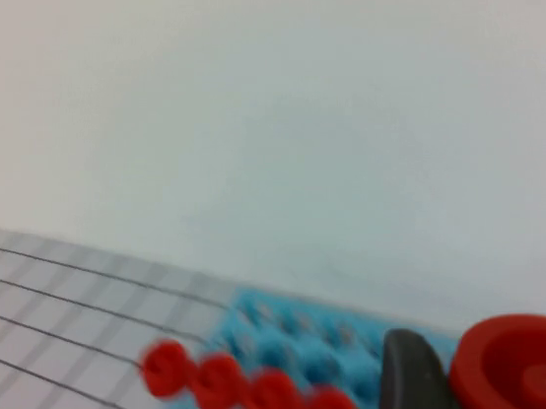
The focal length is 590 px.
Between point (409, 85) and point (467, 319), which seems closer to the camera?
point (409, 85)

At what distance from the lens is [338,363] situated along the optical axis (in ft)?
1.328

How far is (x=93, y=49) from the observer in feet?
1.436

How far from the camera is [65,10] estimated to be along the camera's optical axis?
426 mm

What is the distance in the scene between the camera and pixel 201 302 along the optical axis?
1.714 ft

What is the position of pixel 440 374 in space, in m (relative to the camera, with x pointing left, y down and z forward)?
(-0.026, 0.027, 0.095)

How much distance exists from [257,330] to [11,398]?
0.657ft

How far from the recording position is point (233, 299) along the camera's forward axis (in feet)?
1.690

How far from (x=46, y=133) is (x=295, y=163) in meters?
0.241

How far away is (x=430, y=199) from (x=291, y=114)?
10.4 centimetres

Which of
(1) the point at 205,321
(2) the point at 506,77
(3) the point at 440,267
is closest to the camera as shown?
(2) the point at 506,77

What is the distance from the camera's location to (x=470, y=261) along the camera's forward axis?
391 millimetres

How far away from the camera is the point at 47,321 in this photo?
52.9cm

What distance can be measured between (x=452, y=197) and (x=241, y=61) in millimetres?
158

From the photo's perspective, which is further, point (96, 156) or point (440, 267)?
point (96, 156)

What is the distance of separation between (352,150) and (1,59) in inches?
12.02

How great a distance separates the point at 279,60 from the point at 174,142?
4.80 inches

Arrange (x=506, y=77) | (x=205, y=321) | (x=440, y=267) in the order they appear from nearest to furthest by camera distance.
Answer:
(x=506, y=77) < (x=440, y=267) < (x=205, y=321)

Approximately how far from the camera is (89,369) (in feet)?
1.566

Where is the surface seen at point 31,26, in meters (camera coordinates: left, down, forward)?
(0.184, -0.136, 0.451)

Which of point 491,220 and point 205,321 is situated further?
point 205,321

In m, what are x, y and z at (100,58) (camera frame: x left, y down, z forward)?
(0.128, -0.108, 0.439)

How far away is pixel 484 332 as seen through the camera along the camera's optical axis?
11.1 cm
